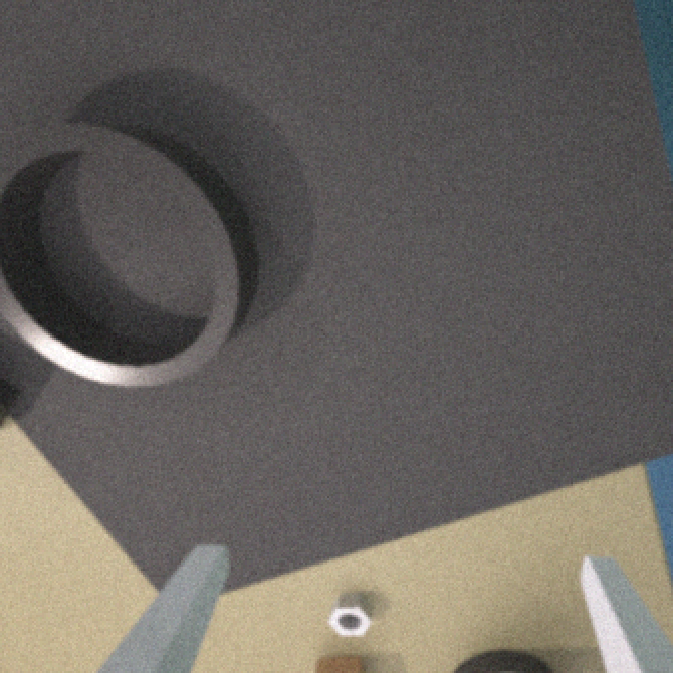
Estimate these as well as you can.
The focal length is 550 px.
the nut seen at (350, 621) depth value (centimeters)	28.1
pixel (55, 75) depth value (centimeters)	21.2
pixel (189, 509) depth value (centimeters)	27.6
pixel (276, 165) depth value (centimeters)	20.8
pixel (418, 3) depth value (centimeters)	18.1
pixel (463, 489) depth value (centimeters)	24.5
measured depth of pixel (111, 67) (centimeters)	20.8
